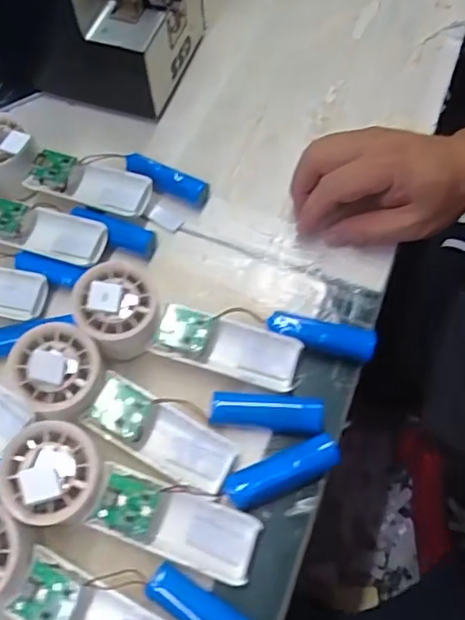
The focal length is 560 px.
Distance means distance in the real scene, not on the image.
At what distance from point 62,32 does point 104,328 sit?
10.04 inches

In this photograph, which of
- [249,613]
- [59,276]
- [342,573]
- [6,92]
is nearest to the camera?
[249,613]

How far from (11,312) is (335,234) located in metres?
0.25

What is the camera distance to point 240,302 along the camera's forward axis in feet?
1.41

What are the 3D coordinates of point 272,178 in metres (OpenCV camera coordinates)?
(0.034, -0.112, 0.475)

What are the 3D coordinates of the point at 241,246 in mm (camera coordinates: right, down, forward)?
(7, -51, 448)

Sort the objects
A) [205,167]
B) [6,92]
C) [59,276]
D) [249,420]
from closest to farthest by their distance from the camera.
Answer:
[249,420]
[59,276]
[205,167]
[6,92]

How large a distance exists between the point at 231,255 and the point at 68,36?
225 millimetres

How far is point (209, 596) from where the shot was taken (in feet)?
1.12

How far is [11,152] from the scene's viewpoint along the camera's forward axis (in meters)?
0.43

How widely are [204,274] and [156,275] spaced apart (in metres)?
0.04

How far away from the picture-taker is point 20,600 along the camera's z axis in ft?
1.05

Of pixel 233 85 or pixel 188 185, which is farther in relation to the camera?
pixel 233 85

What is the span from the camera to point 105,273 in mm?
382

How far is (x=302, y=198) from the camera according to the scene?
436 millimetres

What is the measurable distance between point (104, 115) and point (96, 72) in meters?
0.04

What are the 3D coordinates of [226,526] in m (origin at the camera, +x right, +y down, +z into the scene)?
(-0.004, 0.134, 0.361)

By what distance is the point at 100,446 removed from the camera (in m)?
0.36

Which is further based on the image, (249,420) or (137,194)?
(137,194)

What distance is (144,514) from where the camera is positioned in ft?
1.11

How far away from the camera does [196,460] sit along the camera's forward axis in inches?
14.89

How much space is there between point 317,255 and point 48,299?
0.691 ft
